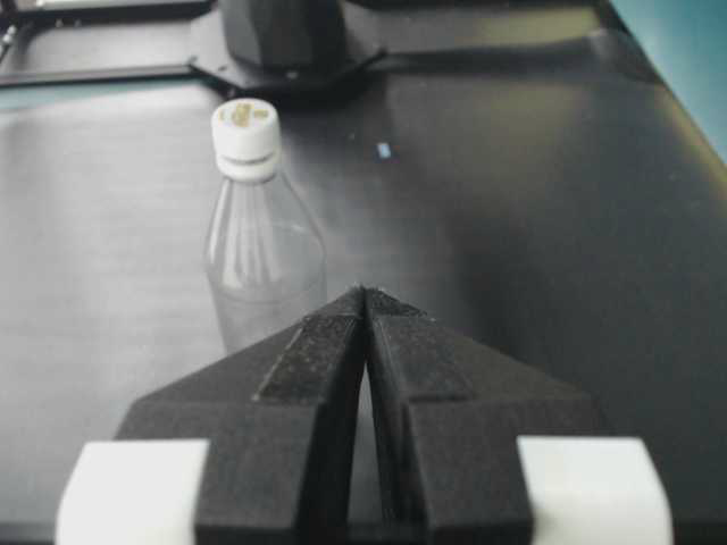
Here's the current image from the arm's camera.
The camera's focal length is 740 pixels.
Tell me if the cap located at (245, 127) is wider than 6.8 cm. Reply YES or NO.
NO

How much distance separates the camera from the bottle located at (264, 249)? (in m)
Roughly 0.38 m

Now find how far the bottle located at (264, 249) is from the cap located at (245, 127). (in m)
Roughly 0.07 m

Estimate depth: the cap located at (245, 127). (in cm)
Roughly 34 cm

